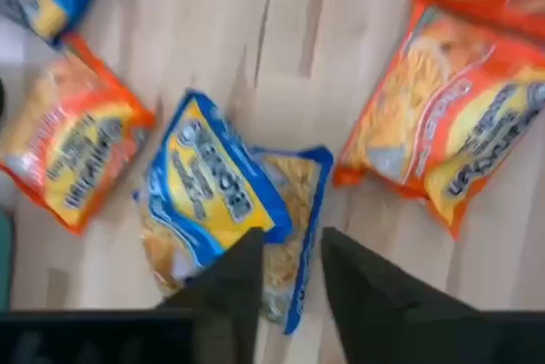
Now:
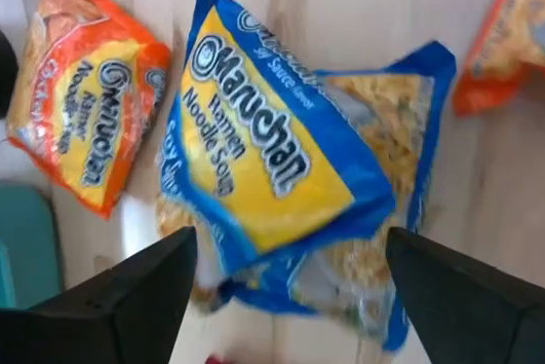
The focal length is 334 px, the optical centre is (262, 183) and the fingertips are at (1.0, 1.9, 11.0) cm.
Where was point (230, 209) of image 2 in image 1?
[205, 227]
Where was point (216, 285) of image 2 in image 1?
[188, 277]
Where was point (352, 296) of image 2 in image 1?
[267, 293]
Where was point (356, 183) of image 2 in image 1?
[276, 217]
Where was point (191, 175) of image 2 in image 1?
[175, 206]
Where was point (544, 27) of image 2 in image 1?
[370, 149]
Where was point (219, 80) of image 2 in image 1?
[198, 150]
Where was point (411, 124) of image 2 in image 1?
[307, 190]
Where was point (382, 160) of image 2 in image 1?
[290, 207]
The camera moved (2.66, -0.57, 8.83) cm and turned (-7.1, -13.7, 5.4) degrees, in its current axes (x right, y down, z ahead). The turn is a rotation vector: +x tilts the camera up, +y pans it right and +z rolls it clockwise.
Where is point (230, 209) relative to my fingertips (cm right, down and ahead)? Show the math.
Same point in image 1: (205, 227)
Lens distortion: small
Corrected for the turn = (205, 227) rotated by (7.1, 13.7, -5.4) degrees = (288, 186)
Disparity in x = 288 - 230 = 58 px
Pixels from centre = 288 - 262 = 26 px
Depth = (focal length * move right - pixels from centre * move ahead) / disparity = (334 * 2.66 - 26 * 8.83) / 58 = (888.44 - 229.58) / 58 = 658.86 / 58 = 11.4 cm
Right of the camera = (x - centre x) * depth / focal length = (230 - 262) * 11.4 / 334 = -1.1 cm
Down from the camera = (y - centre y) * depth / focal length = (209 - 183) * 11.4 / 334 = 0.9 cm
From the fingertips = (right, down, depth) - fingertips = (-1.1, 0.9, 11.4) - (1.0, 1.9, 11.0) = (-2.1, -1.0, 0.4) cm
Between the fingers? maybe
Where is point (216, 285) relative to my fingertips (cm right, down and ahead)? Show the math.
Same point in image 1: (188, 277)
Lens distortion: small
Corrected for the turn = (188, 277) rotated by (7.1, 13.7, -5.4) degrees = (277, 235)
Disparity in x = 277 - 216 = 61 px
Pixels from centre = 277 - 262 = 15 px
Depth = (focal length * move right - pixels from centre * move ahead) / disparity = (334 * 2.66 - 15 * 8.83) / 61 = (888.44 - 132.45) / 61 = 755.99 / 61 = 12.4 cm
Right of the camera = (x - centre x) * depth / focal length = (216 - 262) * 12.4 / 334 = -1.7 cm
Down from the camera = (y - centre y) * depth / focal length = (285 - 183) * 12.4 / 334 = 3.8 cm
From the fingertips = (right, down, depth) - fingertips = (-1.7, 3.8, 12.4) - (1.0, 1.9, 11.0) = (-2.7, 1.9, 1.4) cm
Between the fingers? no
